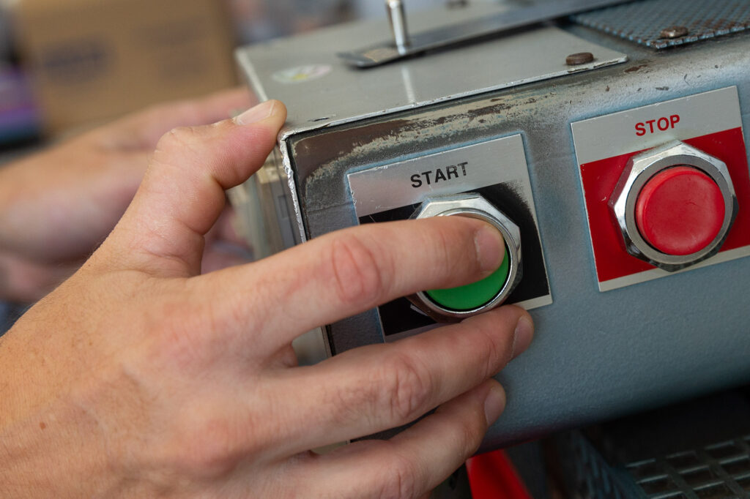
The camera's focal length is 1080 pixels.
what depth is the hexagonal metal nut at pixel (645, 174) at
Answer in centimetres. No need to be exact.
32
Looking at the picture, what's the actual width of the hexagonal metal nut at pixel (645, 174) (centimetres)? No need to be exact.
4
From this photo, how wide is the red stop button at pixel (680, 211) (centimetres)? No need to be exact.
3
